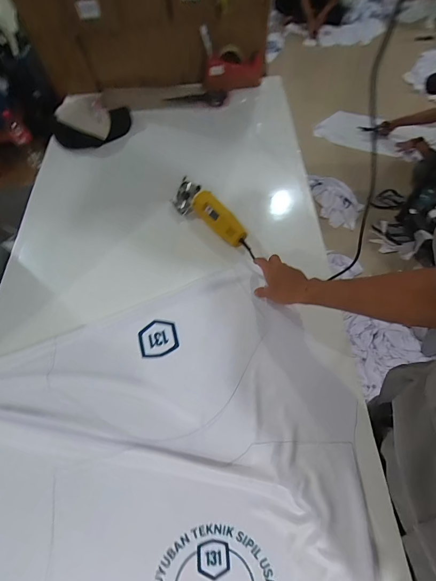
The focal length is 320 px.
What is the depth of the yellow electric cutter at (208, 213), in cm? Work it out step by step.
Opposite edges: (177, 191), (247, 235)
Actual span parallel to the image plane ~ 21.2 cm
Span in pixels = sqrt((247 - 177)**2 + (235 - 191)**2) = 83 px
Distance = focal length * actual span / span in pixels = 320 * 21.2 / 83 = 81.7 cm
